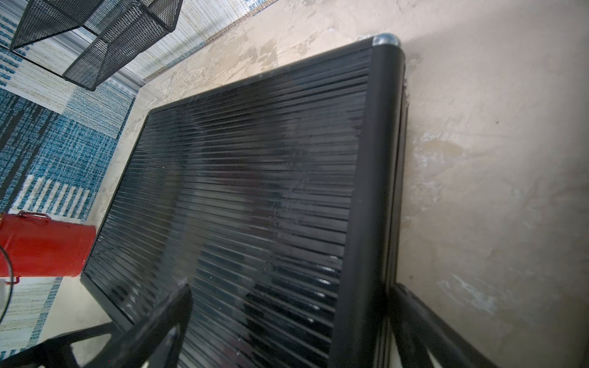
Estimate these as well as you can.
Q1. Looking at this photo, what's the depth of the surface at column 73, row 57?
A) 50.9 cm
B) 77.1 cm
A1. A) 50.9 cm

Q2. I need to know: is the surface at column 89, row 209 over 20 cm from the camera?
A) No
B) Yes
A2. B) Yes

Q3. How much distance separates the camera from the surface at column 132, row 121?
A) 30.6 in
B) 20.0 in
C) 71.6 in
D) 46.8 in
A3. B) 20.0 in

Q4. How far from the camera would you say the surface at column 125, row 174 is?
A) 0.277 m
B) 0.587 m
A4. A) 0.277 m

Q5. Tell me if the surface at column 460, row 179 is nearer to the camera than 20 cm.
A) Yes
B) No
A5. A) Yes

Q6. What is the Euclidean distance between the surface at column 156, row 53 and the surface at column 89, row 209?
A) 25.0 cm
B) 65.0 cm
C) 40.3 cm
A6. C) 40.3 cm

